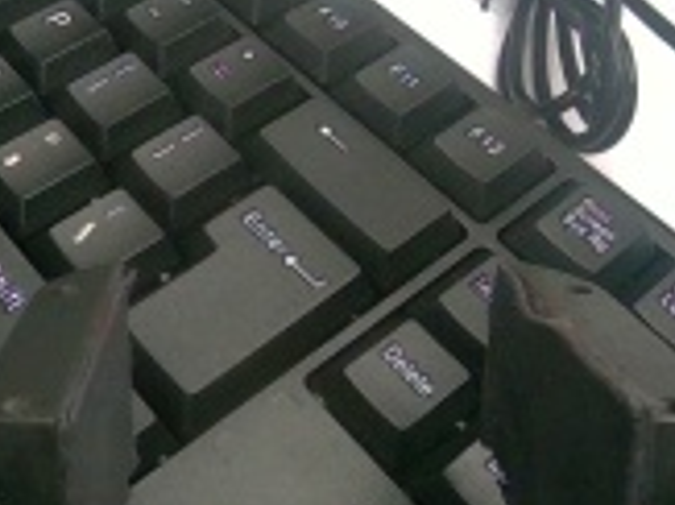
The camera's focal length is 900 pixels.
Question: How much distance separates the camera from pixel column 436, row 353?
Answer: Approximately 5.1 inches.

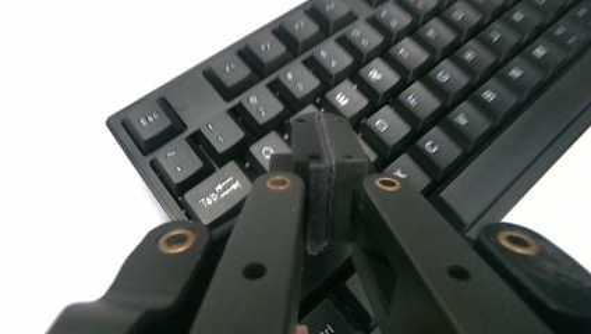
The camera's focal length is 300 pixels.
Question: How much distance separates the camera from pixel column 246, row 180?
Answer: Approximately 4.3 inches.

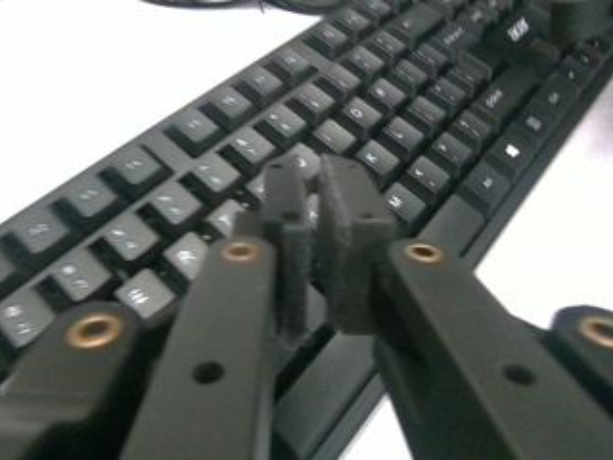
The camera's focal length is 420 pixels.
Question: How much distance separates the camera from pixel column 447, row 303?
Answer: Approximately 2.6 inches.

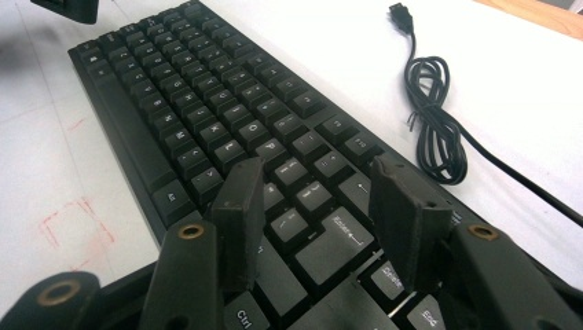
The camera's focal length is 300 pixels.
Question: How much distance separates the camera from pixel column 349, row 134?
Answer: Approximately 6.8 inches.

